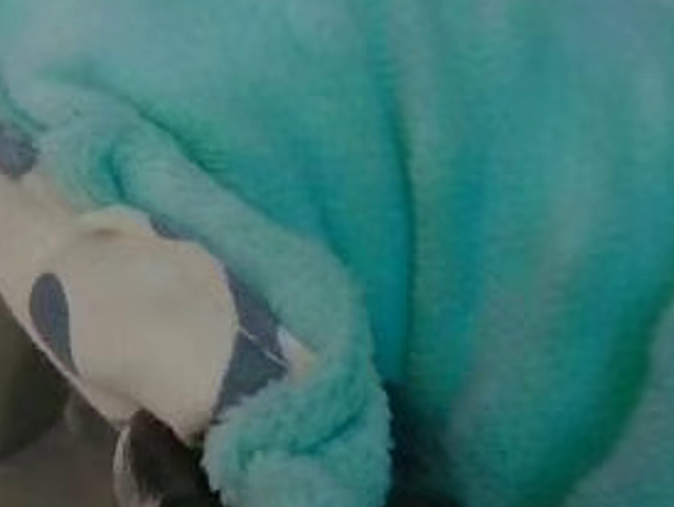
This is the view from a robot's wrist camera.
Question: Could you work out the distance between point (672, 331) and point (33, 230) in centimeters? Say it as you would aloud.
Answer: Six centimetres.

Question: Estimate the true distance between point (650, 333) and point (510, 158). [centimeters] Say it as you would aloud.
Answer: Two centimetres.

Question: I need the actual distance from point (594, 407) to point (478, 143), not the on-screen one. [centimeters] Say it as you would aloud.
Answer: Three centimetres.

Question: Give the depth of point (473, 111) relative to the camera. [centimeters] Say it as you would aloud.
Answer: Eleven centimetres.

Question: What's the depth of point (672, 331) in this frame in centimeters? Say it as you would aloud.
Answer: Ten centimetres.

